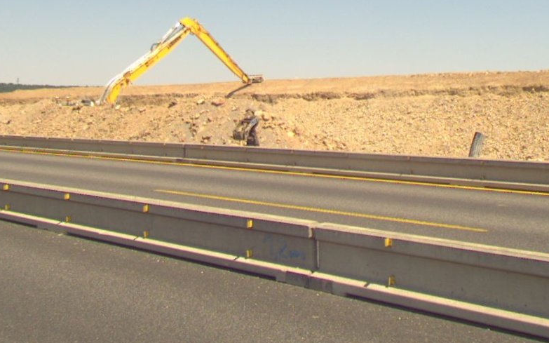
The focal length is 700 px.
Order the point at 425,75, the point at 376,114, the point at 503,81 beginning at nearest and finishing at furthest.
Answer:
1. the point at 503,81
2. the point at 376,114
3. the point at 425,75

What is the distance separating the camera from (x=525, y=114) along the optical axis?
129 feet

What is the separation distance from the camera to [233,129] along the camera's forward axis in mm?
24490

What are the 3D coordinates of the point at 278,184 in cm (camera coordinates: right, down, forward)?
(9, 23, 1291)

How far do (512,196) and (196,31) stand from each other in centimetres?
4517

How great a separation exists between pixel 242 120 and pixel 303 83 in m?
30.8

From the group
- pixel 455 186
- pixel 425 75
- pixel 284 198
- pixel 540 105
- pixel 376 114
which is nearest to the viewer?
pixel 284 198

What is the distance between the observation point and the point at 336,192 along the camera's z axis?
11.8 meters

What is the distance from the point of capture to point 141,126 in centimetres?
2745

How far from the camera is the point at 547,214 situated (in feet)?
30.0

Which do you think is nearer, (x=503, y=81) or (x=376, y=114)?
(x=503, y=81)

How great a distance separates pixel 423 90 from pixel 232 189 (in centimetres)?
3523

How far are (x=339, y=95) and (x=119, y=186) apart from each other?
38.2m

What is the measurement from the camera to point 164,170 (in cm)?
1664

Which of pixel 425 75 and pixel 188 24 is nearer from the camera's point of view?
pixel 425 75

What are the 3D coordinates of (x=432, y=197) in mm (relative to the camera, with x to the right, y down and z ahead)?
(2493, 396, 11072)

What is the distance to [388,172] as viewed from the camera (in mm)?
13653

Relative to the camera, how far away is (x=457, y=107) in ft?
141

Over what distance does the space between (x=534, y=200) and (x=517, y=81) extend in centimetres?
3344

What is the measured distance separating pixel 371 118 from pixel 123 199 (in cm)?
3627

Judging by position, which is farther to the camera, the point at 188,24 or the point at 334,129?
the point at 188,24

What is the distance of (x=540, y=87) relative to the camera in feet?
132

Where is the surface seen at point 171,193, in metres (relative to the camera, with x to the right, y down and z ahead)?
(-1.70, 0.35, 11.76)
